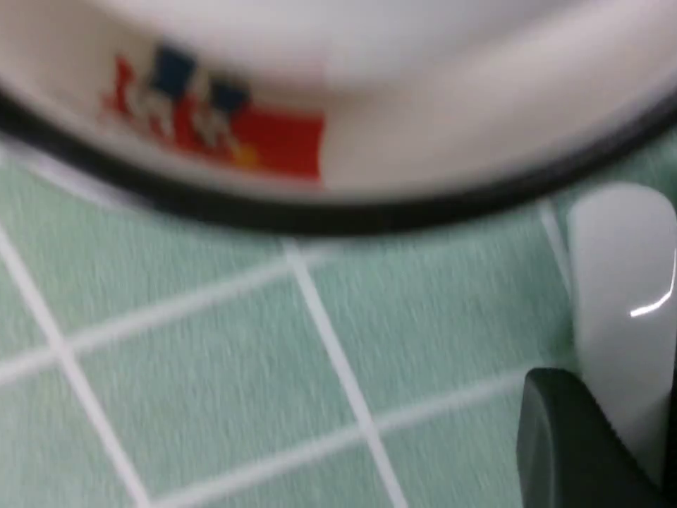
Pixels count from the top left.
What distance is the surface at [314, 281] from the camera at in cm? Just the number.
11.6
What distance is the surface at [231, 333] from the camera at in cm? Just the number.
11.7
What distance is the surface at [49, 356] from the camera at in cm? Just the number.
11.7
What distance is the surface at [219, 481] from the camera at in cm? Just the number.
12.4
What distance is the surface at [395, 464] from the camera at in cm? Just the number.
12.4
